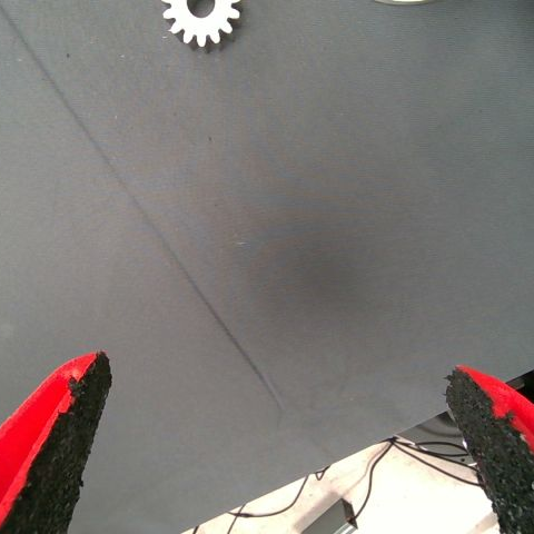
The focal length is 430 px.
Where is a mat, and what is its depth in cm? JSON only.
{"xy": [210, 279], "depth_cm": 29.1}
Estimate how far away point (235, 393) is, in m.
0.317
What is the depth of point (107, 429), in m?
0.330
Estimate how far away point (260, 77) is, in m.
0.254
